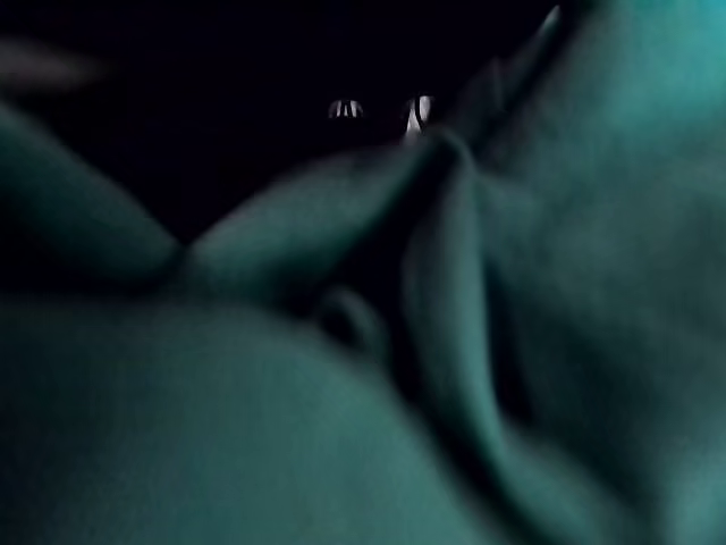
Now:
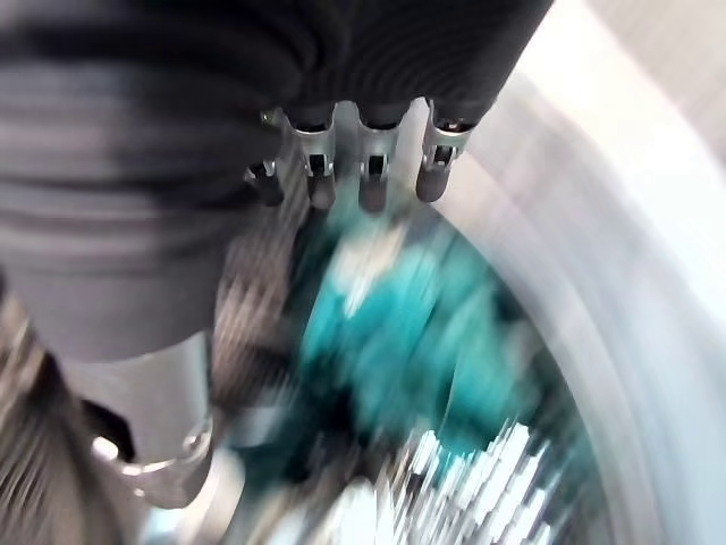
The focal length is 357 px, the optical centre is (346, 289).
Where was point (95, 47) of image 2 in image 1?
moved
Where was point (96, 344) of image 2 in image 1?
moved
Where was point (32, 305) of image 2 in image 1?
moved
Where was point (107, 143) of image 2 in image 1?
moved
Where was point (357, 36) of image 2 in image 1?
moved
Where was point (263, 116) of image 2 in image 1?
moved
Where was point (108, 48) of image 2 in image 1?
moved
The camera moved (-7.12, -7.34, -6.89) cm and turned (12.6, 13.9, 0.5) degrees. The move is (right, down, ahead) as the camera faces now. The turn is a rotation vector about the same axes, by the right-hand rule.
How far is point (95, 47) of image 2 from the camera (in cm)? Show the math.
Match in image 1: it moved, so can't triangulate
Depth by eye: about 4.2 cm
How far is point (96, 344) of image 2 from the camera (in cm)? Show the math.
Match in image 1: it moved, so can't triangulate
Depth by eye: about 6.1 cm
